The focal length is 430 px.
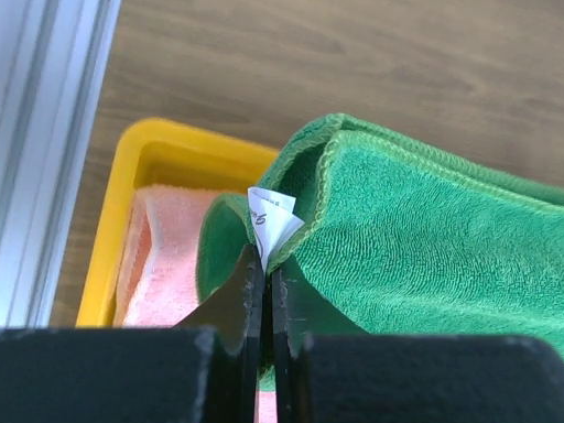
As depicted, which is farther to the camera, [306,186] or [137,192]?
[137,192]

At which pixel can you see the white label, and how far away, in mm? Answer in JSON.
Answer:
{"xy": [270, 216], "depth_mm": 117}

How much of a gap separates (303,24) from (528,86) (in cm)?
21.1

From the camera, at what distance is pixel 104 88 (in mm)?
266

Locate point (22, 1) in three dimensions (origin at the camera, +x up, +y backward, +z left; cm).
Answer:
(12.9, -25.6, 16.0)

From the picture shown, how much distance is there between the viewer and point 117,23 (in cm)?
26.8

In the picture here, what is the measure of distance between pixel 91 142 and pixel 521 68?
35.3 centimetres

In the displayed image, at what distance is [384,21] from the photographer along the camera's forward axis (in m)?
0.33

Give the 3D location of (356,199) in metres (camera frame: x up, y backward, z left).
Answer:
(0.005, -0.164, -0.028)

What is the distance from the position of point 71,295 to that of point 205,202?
104 millimetres

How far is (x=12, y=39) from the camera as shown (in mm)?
254

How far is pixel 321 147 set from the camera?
0.452 feet

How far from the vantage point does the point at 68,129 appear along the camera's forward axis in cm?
26.6

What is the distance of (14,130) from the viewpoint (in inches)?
10.24

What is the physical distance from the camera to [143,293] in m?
0.24

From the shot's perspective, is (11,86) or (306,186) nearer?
(306,186)

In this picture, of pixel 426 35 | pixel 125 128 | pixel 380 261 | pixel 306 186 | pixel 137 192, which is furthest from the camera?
pixel 426 35

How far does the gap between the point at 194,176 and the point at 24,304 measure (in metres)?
0.13
